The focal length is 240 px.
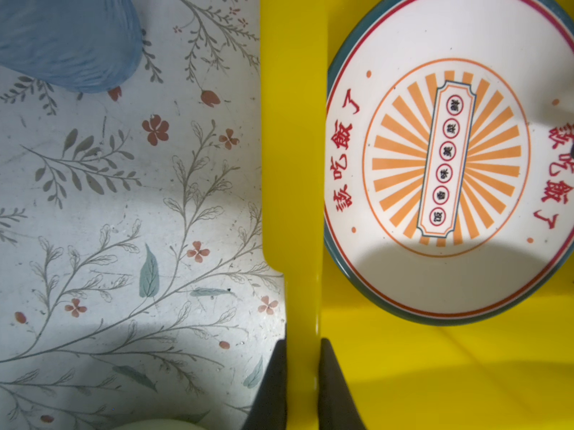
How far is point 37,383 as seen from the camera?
177 mm

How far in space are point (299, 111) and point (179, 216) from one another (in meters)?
0.129

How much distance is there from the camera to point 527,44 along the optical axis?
14.2 centimetres

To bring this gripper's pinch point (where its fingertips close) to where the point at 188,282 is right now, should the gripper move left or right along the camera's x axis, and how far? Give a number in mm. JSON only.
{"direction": "left", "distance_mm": 74}

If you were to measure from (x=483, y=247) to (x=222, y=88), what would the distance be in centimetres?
20.8

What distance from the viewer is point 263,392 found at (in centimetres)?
6.9

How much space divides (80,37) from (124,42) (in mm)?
29

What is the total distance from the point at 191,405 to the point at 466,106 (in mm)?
279

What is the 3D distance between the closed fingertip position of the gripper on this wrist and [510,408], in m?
0.098

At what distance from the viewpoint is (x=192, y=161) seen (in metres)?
0.166

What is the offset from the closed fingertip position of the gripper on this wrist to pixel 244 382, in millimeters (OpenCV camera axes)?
(-37, 70, 95)

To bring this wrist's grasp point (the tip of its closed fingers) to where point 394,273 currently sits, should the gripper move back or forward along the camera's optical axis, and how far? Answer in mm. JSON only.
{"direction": "forward", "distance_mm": 61}

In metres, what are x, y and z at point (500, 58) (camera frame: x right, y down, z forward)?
(0.136, -0.093, 0.146)

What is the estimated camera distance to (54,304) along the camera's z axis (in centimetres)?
17.1

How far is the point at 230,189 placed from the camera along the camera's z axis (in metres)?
0.170

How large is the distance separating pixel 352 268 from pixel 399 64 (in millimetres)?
119

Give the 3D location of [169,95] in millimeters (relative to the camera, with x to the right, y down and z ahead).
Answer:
(-75, -72, 160)

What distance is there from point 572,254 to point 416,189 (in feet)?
0.536

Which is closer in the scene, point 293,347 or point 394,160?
point 293,347

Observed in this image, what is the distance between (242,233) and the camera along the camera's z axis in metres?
0.174

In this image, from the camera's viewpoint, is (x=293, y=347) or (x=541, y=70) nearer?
(x=293, y=347)

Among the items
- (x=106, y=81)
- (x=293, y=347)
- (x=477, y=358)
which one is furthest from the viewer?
(x=106, y=81)

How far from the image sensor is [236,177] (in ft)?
0.555

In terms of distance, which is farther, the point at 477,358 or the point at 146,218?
the point at 146,218

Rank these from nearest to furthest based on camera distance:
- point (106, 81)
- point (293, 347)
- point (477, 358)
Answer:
point (293, 347) → point (477, 358) → point (106, 81)

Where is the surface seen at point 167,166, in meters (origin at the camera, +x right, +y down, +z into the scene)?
(-0.078, -0.030, 0.165)

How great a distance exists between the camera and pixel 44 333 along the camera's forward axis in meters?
0.173
